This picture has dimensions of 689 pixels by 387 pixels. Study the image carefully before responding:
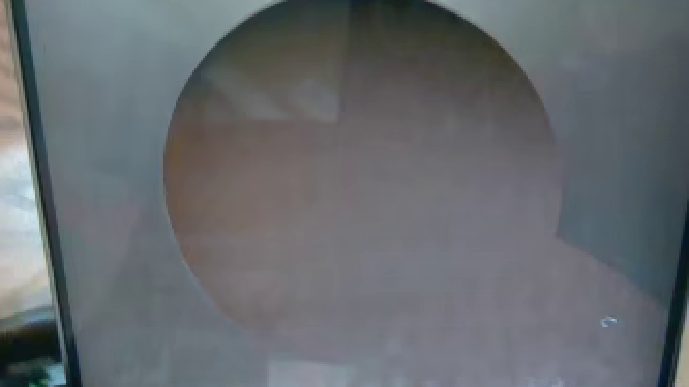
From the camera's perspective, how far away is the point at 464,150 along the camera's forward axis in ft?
0.25

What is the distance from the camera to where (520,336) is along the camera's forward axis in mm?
82

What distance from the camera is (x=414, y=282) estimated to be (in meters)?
0.08

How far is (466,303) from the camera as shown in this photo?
0.08 metres

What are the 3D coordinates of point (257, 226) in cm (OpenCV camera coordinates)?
(-1.0, 0.4, 8.0)

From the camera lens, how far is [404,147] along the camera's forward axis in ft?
0.25

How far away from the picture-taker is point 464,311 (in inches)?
3.21

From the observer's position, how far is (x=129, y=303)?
0.08 meters

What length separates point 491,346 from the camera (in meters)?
0.08

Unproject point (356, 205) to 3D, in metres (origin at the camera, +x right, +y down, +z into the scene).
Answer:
(0.002, 0.001, 0.079)

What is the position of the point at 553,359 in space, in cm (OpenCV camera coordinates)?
(2.6, 2.1, 8.2)

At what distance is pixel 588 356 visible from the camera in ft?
0.27
